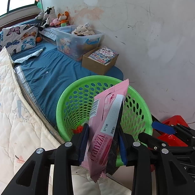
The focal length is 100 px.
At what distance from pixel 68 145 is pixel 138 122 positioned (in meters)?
0.278

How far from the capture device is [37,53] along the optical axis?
782 millimetres

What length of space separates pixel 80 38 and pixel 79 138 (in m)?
0.747

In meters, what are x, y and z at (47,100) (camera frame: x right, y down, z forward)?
(-0.308, 0.015, 0.543)

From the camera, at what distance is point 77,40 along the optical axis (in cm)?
66.1

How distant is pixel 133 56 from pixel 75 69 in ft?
1.625

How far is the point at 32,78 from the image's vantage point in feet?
1.996

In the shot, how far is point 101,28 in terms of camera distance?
75.4cm

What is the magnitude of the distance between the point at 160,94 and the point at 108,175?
32.60 inches

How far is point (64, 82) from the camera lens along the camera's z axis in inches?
25.17

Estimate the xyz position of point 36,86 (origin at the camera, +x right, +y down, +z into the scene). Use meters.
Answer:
(-0.428, -0.080, 0.580)

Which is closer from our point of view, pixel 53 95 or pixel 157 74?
pixel 53 95

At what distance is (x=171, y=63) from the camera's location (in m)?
0.544

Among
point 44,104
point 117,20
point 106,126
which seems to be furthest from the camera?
point 117,20

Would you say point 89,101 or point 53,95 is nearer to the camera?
point 89,101

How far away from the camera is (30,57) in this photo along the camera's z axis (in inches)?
29.14

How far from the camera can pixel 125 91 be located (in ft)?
0.360
